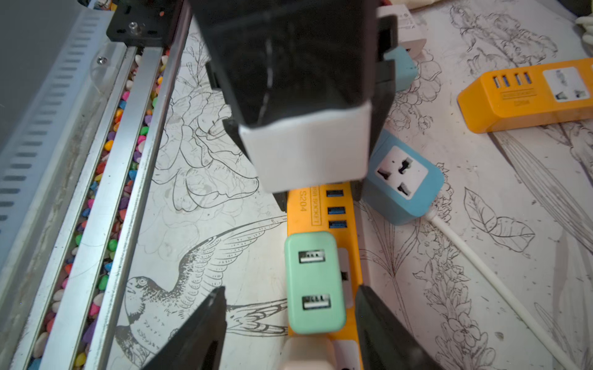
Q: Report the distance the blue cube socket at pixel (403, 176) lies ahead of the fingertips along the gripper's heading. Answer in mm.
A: I'd say 88 millimeters.
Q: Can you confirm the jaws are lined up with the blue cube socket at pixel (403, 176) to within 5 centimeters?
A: no
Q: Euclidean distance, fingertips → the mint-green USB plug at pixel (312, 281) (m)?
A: I estimate 0.012 meters.
